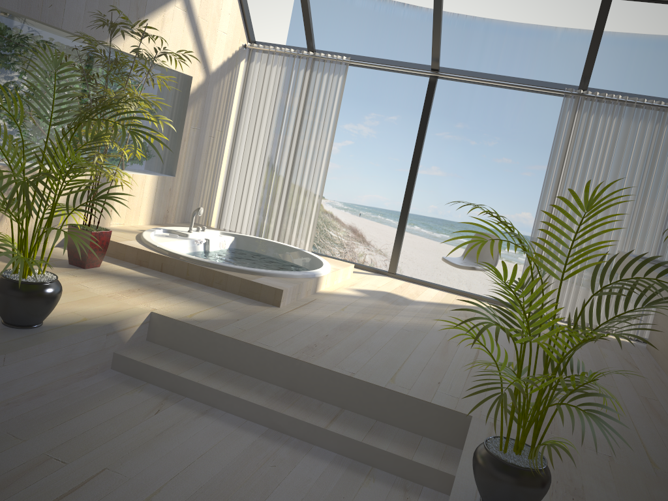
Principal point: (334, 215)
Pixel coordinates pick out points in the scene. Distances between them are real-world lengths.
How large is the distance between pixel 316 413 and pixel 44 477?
3.96 feet

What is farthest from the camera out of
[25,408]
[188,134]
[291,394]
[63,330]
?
[188,134]

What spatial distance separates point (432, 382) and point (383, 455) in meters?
0.60

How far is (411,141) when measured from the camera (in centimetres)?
1582

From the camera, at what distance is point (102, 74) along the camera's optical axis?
447 cm

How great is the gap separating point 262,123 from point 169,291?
286 cm

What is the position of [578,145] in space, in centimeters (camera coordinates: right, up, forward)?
(222, 63, 523)

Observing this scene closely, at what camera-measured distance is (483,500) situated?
194cm

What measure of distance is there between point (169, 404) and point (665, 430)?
2.57 m

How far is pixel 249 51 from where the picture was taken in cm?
626

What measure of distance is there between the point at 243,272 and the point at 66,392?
162 centimetres

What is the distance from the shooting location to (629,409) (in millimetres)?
3269

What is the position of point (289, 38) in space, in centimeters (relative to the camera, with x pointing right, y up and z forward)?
(-114, 458, 1494)

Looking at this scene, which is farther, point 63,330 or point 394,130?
point 394,130

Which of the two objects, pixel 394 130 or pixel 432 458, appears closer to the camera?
pixel 432 458

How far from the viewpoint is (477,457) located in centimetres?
194

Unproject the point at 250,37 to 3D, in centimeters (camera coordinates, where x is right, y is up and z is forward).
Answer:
(-91, 193, 625)

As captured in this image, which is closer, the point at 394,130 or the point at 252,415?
the point at 252,415

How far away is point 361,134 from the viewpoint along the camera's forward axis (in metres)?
15.8

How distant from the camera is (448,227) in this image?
15.8 metres

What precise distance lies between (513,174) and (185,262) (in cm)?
1266

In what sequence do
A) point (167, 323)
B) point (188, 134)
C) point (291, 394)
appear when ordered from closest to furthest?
point (291, 394), point (167, 323), point (188, 134)

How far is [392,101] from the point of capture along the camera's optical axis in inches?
620
